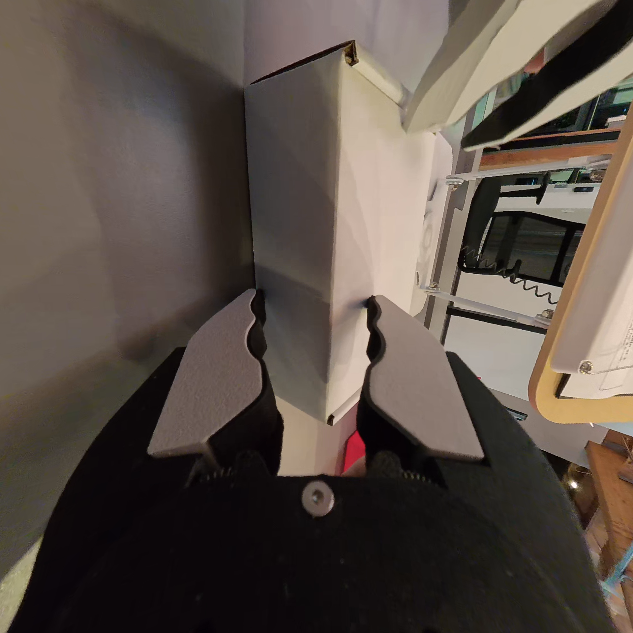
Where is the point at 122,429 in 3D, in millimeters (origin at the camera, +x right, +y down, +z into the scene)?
(-47, 27, 64)

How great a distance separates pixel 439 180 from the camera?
328 millimetres

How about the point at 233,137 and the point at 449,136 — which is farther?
the point at 449,136

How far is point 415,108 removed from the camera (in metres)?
0.11

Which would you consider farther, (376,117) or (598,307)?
(598,307)

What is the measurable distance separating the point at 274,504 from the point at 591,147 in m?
2.38

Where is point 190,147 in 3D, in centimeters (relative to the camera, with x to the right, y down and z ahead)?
(-4.9, -6.6, 10.4)

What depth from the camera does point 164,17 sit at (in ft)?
0.29

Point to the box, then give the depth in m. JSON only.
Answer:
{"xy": [294, 239], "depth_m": 0.116}

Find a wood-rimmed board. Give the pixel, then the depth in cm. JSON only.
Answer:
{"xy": [582, 308], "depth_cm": 22.4}

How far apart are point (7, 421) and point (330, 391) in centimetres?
11.4

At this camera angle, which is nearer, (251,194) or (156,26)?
(156,26)

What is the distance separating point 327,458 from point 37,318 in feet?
0.87

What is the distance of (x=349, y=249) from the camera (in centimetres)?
11.4

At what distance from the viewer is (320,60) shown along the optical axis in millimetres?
89

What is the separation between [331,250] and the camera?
0.11 m

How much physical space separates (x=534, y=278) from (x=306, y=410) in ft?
7.23

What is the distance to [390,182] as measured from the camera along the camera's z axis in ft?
0.42

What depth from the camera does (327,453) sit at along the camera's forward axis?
10.83 inches
